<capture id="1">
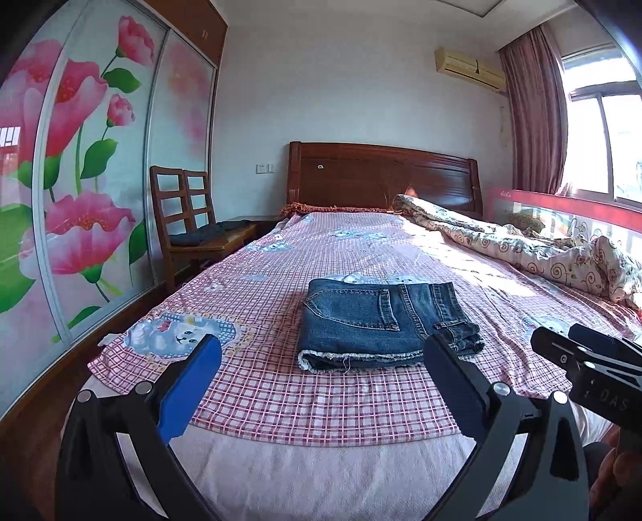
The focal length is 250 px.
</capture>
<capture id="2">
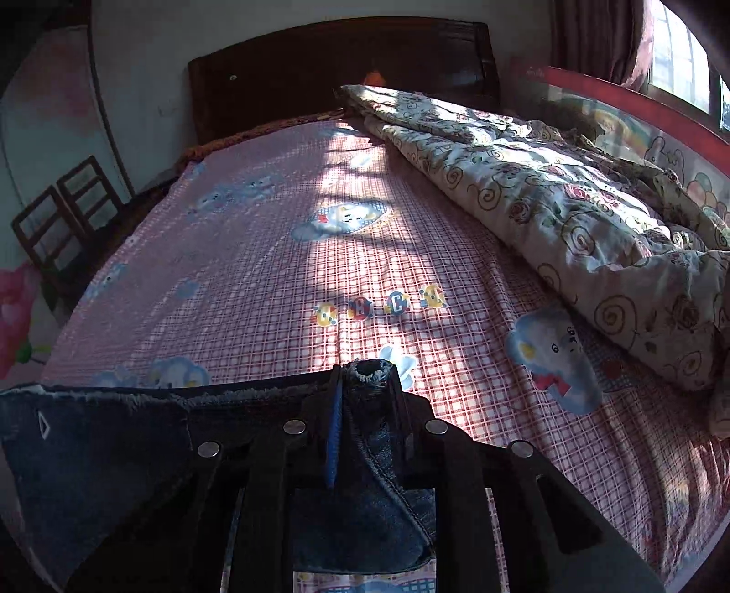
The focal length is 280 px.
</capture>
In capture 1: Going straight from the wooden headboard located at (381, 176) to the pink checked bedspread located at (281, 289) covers 173 centimetres.
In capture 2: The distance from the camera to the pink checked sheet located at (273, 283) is 40 centimetres.
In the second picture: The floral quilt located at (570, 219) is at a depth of 30 centimetres.
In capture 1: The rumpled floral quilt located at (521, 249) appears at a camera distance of 68 centimetres.
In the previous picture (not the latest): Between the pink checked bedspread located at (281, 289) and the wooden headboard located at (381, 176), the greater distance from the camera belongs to the wooden headboard.
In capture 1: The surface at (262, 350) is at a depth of 30 centimetres.
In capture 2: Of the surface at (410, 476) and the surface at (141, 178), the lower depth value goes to the surface at (410, 476).
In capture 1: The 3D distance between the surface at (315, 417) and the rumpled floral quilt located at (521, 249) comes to 90 centimetres.
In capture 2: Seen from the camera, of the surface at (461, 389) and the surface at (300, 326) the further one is the surface at (300, 326).
